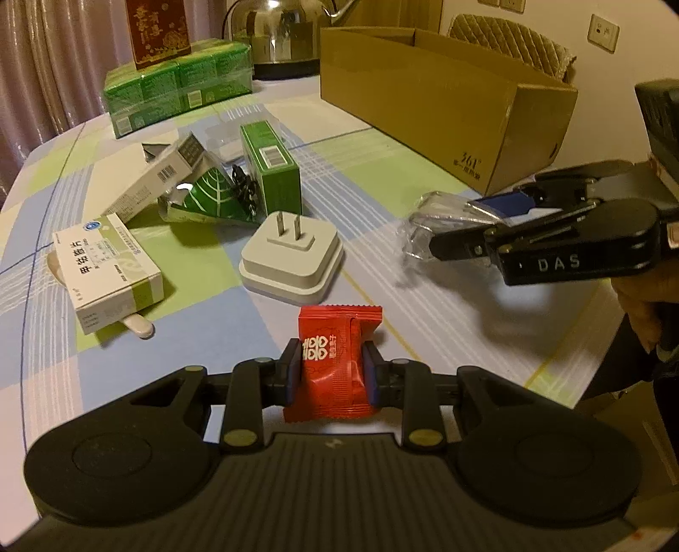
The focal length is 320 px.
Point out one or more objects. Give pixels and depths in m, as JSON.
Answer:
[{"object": "tabletop", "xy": [446, 297], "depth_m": 0.240}, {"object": "red carton", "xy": [156, 30], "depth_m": 0.371}, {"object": "red candy packet", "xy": [333, 361], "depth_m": 0.140}]

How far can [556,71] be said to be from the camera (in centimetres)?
56.1

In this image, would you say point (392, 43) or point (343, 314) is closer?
point (343, 314)

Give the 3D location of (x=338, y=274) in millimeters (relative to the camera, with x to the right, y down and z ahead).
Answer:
(3, 3, 254)

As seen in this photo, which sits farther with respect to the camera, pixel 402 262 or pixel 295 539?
pixel 402 262

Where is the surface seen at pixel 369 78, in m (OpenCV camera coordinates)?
(0.050, -0.278, 0.396)

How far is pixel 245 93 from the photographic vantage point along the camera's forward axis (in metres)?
0.534

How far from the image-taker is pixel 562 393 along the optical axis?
0.577ft

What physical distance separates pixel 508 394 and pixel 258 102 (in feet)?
1.911

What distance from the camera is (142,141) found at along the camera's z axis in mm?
433

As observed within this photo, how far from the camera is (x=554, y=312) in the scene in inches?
8.86

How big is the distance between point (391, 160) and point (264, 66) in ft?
1.359

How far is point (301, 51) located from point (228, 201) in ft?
1.660

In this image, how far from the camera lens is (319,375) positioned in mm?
137

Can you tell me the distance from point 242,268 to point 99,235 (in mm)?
151

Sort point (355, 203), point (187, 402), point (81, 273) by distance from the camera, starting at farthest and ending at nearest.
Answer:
point (355, 203) > point (81, 273) > point (187, 402)

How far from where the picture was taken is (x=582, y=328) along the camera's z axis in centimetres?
21.2

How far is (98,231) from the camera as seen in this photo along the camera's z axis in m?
0.235
